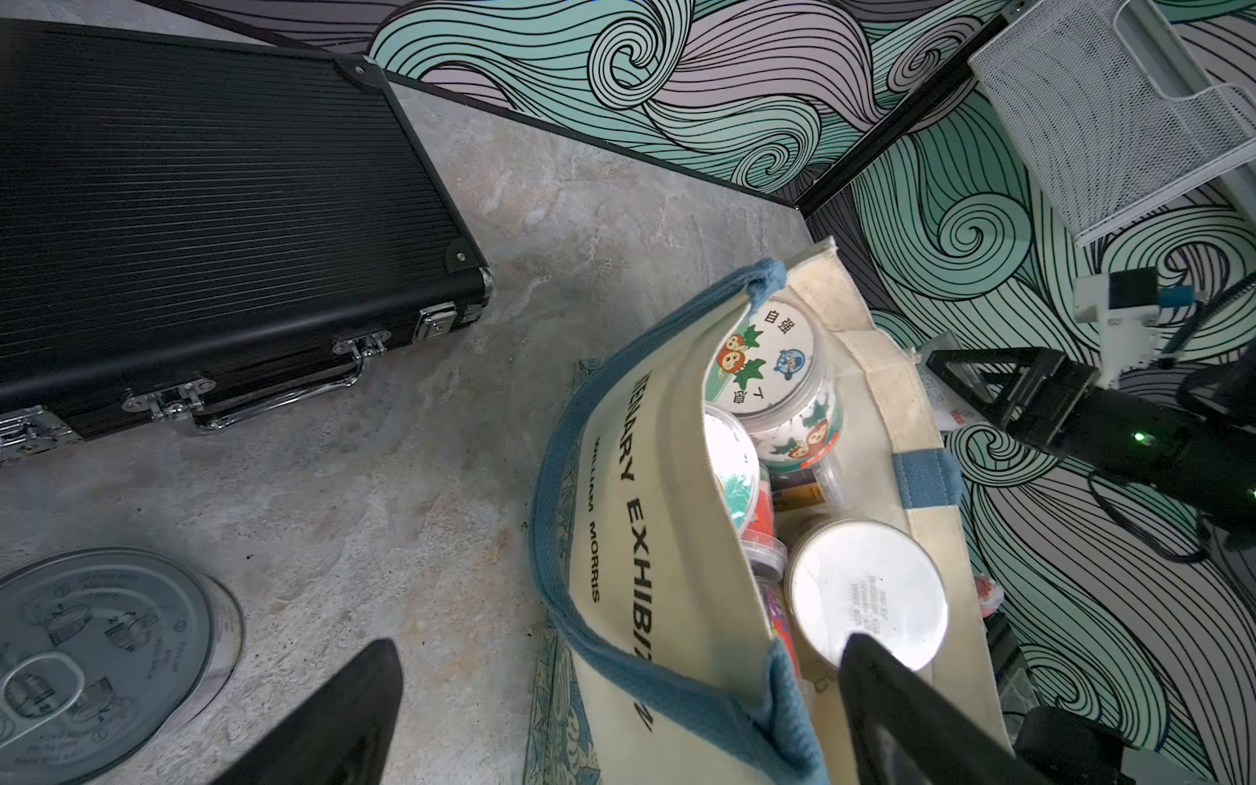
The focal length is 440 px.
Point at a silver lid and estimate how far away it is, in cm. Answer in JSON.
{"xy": [865, 597], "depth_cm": 26.2}
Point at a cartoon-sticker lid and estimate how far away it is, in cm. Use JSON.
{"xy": [771, 360], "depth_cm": 26.4}
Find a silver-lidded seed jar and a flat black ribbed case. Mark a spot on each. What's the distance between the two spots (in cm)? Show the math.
Silver-lidded seed jar: at (102, 659), depth ≈ 15.8 cm
Flat black ribbed case: at (203, 203), depth ≈ 24.8 cm
Gap in the image plane ≈ 19.8 cm
Depth gap = 24.8 − 15.8 = 9.0 cm
Total distance = √(gap in the image plane² + depth gap²) = √(19.8² + 9.0²) = 21.7 cm
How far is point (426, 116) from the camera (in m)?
0.443
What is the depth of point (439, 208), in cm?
33.3
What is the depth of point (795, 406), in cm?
25.5
